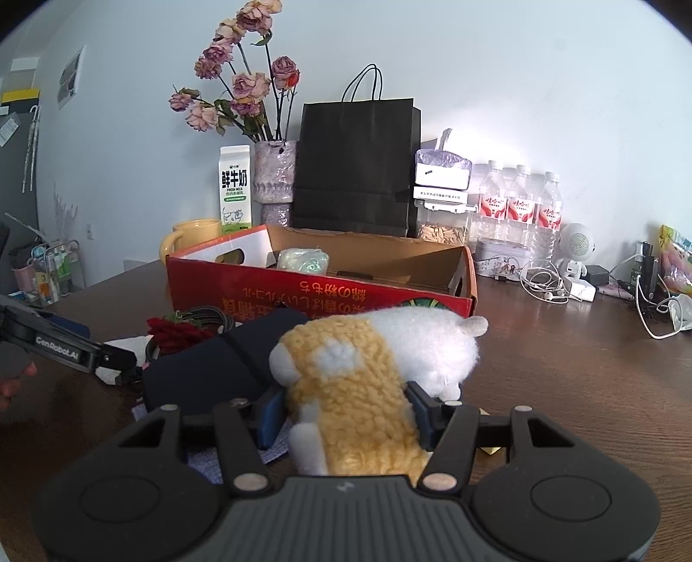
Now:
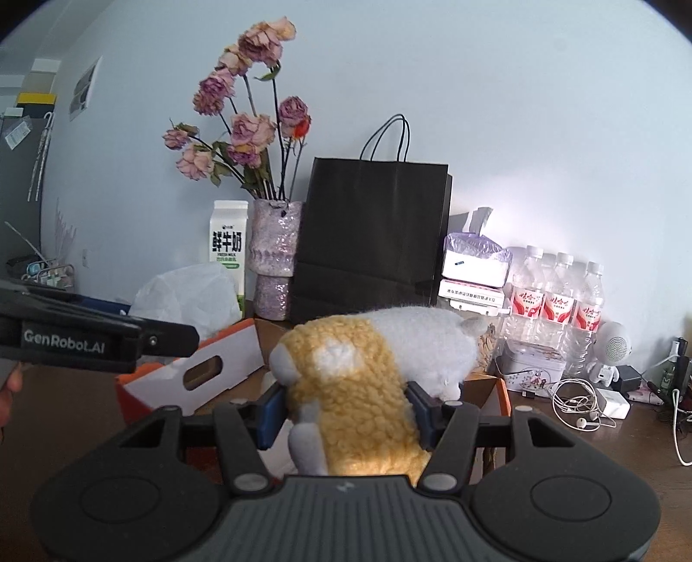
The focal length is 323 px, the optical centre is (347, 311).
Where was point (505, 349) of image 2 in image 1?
[477, 244]
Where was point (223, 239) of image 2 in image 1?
[231, 176]
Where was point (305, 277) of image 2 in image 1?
[303, 201]
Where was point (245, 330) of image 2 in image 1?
[259, 233]
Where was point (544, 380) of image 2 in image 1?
[513, 266]
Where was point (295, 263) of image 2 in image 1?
[293, 191]
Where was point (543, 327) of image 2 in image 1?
[511, 229]
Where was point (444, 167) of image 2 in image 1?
[410, 100]
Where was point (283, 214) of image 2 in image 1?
[281, 151]
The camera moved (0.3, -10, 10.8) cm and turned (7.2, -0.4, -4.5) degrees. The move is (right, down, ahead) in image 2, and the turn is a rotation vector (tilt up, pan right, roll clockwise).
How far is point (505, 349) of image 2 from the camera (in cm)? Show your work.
Same point in image 1: (477, 244)
Lens distortion: too large to triangulate
Estimated depth ≈ 48.5 cm
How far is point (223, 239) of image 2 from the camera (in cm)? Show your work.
Same point in image 1: (231, 176)
Lens distortion: too large to triangulate
Estimated depth ≈ 58.0 cm
